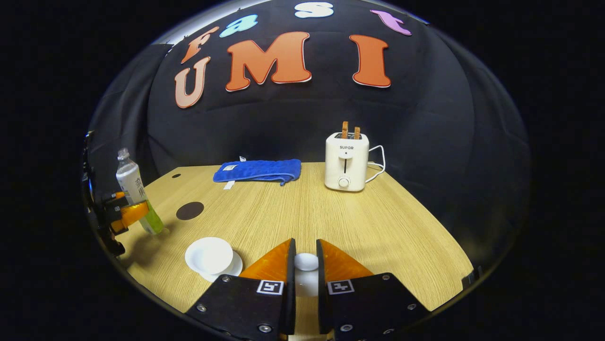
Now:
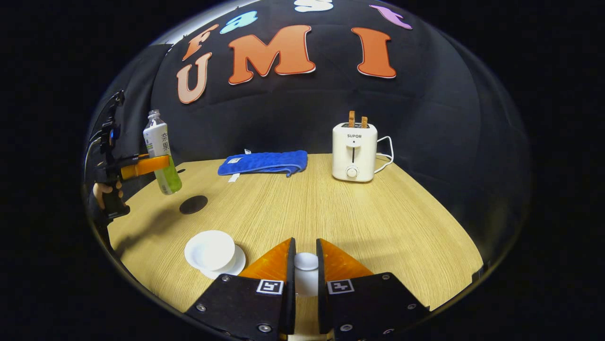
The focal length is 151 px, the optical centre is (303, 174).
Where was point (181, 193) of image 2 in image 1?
[177, 199]
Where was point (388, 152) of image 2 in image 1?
[380, 161]
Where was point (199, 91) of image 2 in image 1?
[196, 96]
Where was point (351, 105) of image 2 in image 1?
[345, 114]
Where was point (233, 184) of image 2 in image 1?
[228, 192]
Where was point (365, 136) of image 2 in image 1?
[357, 148]
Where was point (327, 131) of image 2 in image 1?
[321, 141]
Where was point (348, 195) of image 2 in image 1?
[339, 204]
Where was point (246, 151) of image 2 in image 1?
[241, 158]
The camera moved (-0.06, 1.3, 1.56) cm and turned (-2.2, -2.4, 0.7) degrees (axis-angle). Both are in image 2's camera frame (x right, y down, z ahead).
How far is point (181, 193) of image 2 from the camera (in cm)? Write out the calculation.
In image 1: (177, 199)
Lens distortion: too large to triangulate
Depth ~ 40.2 cm
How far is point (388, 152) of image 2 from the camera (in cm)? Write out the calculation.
In image 1: (380, 161)
Lens distortion: too large to triangulate
Depth ~ 59.0 cm
